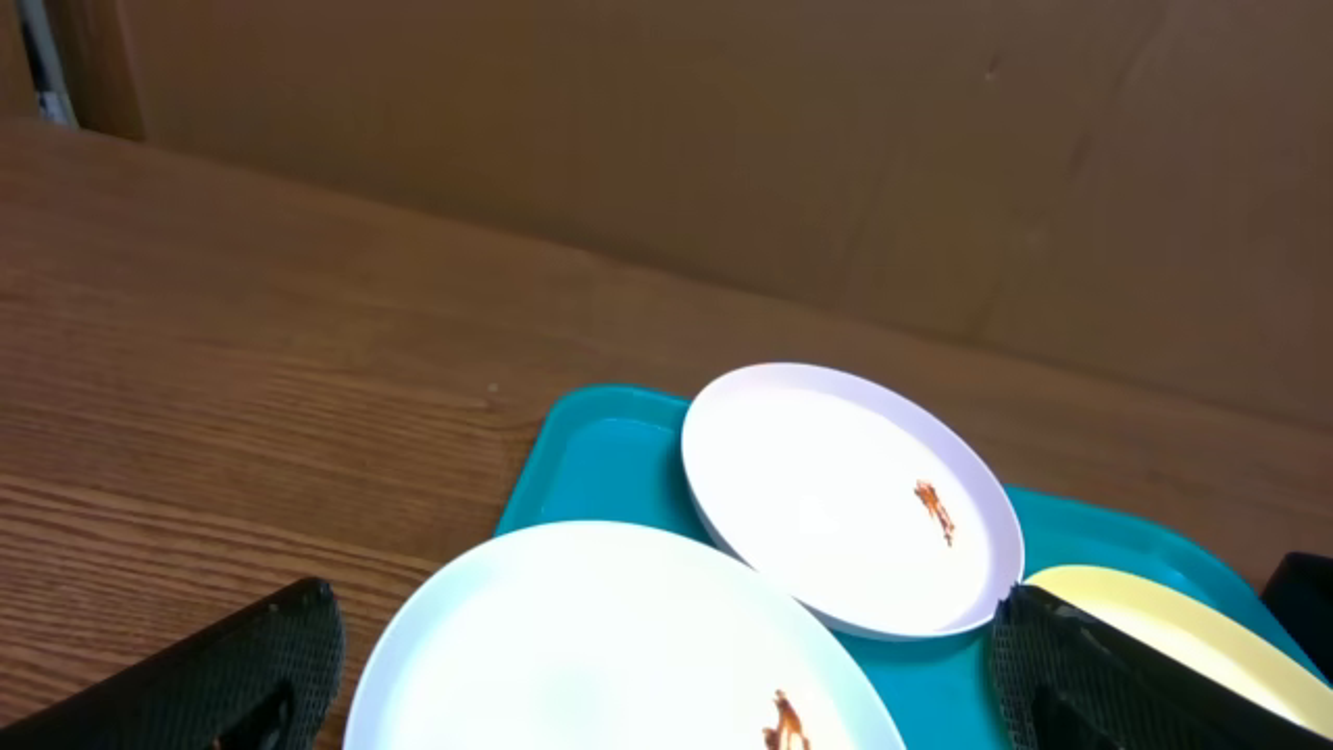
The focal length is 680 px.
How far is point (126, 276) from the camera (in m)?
0.40
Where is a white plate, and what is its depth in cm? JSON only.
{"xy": [594, 636], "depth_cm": 26.0}
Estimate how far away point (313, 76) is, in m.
0.54
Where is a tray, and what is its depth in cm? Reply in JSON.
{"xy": [605, 471], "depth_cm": 35.3}
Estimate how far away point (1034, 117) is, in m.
0.52
